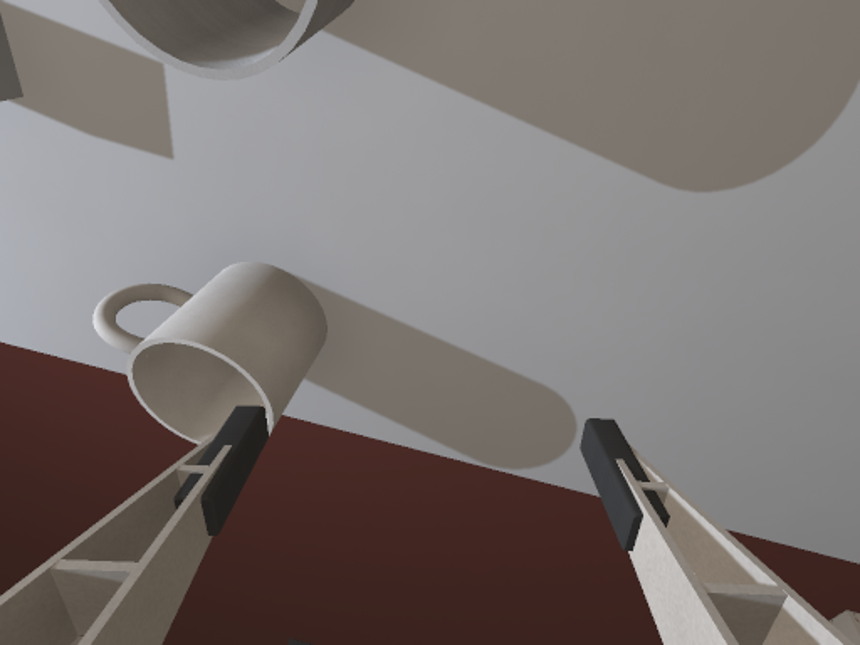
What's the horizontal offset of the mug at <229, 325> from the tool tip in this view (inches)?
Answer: 3.9 in to the left
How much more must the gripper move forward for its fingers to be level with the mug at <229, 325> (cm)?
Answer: around 10.8 cm
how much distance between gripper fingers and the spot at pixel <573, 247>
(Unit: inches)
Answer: around 5.9 in
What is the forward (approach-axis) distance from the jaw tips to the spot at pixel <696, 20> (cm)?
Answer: around 10.9 cm
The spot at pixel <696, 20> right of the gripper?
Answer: yes
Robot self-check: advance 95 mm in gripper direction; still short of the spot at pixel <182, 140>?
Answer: yes
